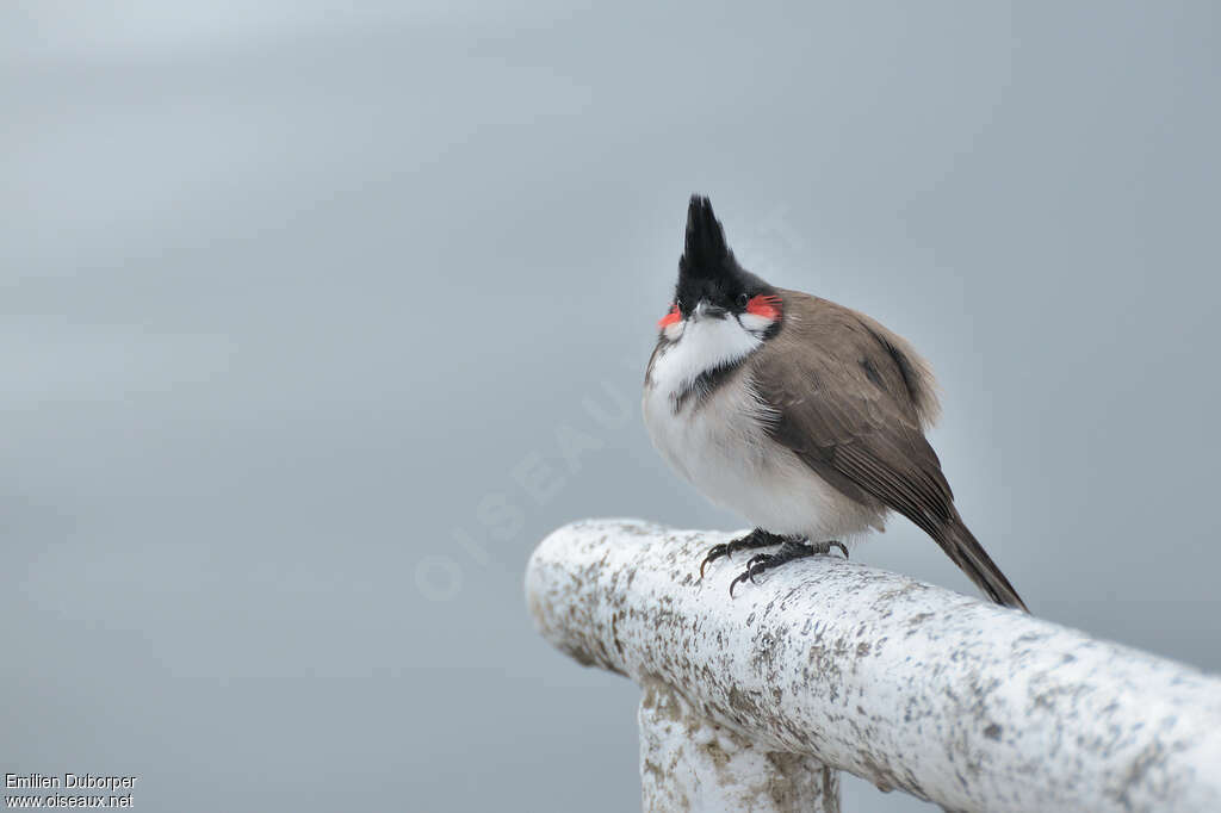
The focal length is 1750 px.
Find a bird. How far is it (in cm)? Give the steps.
Pixel: (797, 415)
Opposite edges: (675, 295), (1027, 609)
Apparent size = √((1027 − 675)² + (609 − 295)²) = 472 px
Physical size ≈ 14.8 cm
Depth = focal length × physical size / apparent size = 1750 × 14.8 / 472 = 54.9 cm
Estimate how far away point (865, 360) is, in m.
0.56
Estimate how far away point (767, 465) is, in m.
0.55
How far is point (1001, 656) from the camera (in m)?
0.39
